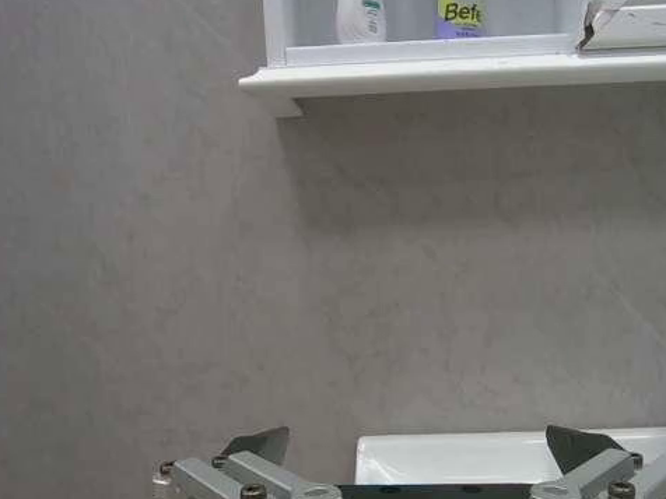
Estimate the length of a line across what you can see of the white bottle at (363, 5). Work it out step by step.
Real size: about 4.1 cm
Edge pixels: (337, 5), (382, 5)
Size in the image = 382 - 337 = 45 px
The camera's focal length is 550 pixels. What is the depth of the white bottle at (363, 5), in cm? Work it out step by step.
Distance = focal length * real size / size in the image = 550 * 4.1 / 45 = 50.1 cm
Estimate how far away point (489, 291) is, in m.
0.616
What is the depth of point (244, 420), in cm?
65.6
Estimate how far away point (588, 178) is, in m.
0.591
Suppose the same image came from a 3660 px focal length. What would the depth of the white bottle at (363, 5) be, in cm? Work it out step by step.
Distance = focal length * real size / size in the image = 3660 * 4.1 / 45 = 333.5 cm
